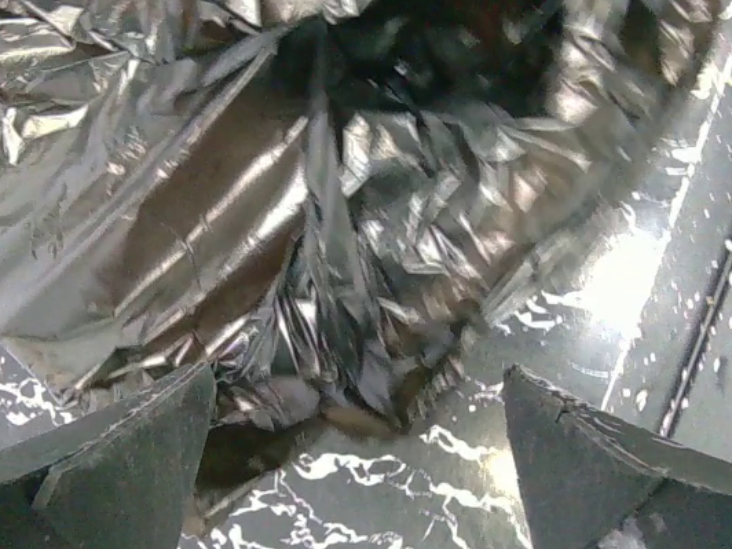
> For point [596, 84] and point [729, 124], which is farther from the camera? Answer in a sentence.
Between point [596, 84] and point [729, 124], the one lying at greater depth is point [729, 124].
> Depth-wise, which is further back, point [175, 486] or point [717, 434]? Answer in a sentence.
Of point [175, 486] and point [717, 434], the more remote from the camera is point [717, 434].
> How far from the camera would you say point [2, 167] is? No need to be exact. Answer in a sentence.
Point [2, 167] sits 20 centimeters from the camera.
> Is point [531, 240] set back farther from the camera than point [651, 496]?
yes
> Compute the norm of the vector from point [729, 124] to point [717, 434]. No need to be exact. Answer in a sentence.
The Euclidean distance from point [729, 124] to point [717, 434] measures 20 centimeters.
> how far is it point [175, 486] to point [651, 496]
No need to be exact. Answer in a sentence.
Measured point to point, point [175, 486] and point [651, 496] are 10 centimeters apart.
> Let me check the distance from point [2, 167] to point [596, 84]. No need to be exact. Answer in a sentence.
Point [596, 84] lies at a distance from point [2, 167] of about 20 centimeters.
